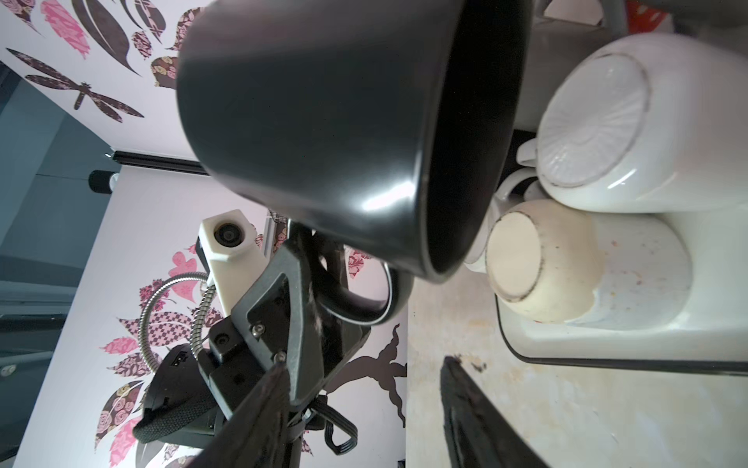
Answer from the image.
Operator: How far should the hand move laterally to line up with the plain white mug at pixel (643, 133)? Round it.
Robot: 0.14 metres to the right
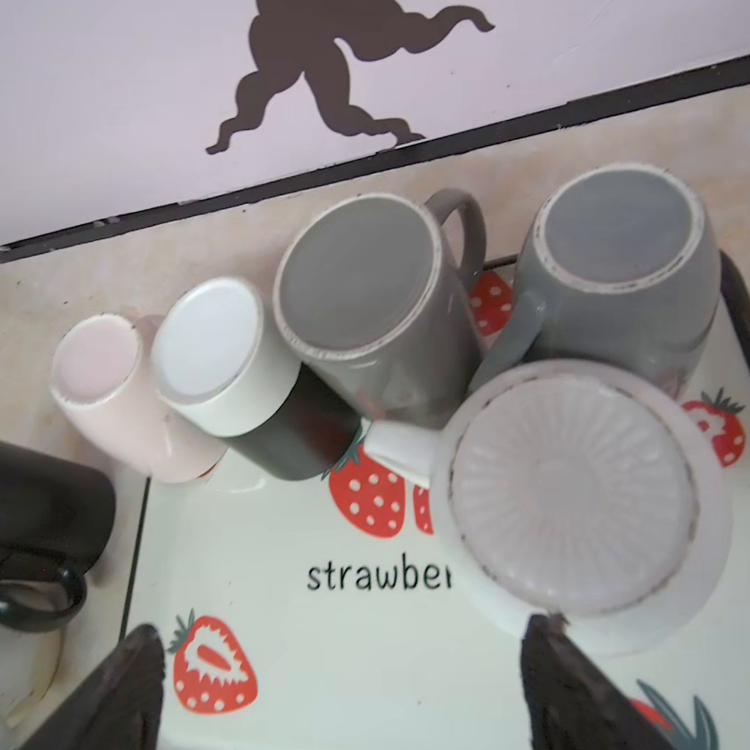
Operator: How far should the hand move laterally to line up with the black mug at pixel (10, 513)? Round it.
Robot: 0.19 metres to the left
